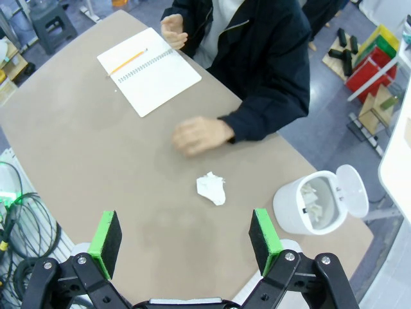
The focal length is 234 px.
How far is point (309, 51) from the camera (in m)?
1.933
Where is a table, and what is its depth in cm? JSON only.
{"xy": [77, 148], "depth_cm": 56.6}
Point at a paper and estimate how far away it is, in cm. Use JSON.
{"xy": [211, 188], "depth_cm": 56.9}
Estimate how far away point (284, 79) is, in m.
0.565
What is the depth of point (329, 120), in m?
1.749
